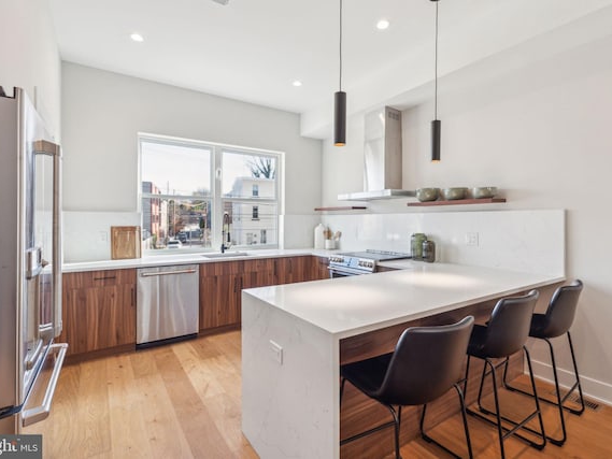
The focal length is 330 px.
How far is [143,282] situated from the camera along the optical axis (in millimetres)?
3156

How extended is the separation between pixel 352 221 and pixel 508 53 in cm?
249

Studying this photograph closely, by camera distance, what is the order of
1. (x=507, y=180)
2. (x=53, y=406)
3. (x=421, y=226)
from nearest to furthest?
1. (x=53, y=406)
2. (x=507, y=180)
3. (x=421, y=226)

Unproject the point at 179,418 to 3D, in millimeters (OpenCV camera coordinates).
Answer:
(-800, 1195, 2076)

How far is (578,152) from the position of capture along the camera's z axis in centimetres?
229

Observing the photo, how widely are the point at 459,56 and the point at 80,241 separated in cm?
389

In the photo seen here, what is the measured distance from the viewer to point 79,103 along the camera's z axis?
3.33 m

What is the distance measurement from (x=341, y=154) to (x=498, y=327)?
3.50 m

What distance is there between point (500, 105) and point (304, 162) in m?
2.74

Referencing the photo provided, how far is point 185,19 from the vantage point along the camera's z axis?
2.59 meters

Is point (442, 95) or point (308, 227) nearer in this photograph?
point (442, 95)

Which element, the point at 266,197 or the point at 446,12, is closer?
the point at 446,12

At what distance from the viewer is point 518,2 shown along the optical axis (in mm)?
2291

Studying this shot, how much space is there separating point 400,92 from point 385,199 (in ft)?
4.01

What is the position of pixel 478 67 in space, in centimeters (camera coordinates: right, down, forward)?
(140, -132, 264)

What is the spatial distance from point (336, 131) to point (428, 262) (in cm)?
181

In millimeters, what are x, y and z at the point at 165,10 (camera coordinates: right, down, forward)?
(-1054, -1643, 2465)

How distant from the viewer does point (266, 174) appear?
475 centimetres

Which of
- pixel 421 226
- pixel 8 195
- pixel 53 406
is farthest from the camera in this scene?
pixel 421 226

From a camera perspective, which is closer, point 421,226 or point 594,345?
point 594,345

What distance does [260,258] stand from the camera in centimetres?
383

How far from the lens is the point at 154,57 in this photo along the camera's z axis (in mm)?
3174

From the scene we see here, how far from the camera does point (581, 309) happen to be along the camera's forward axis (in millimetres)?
2313
